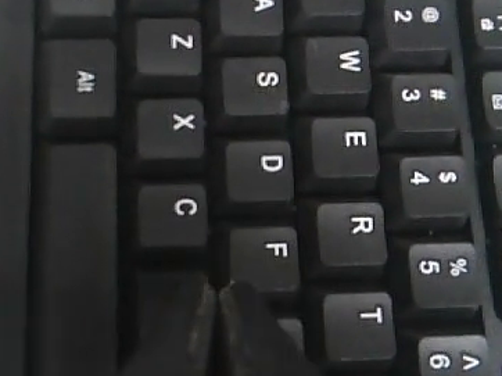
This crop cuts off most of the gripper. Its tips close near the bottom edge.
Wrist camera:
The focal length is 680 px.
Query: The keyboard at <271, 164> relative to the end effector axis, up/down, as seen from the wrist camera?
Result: Up: 2.5 cm.
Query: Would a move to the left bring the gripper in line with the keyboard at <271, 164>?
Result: Nope.
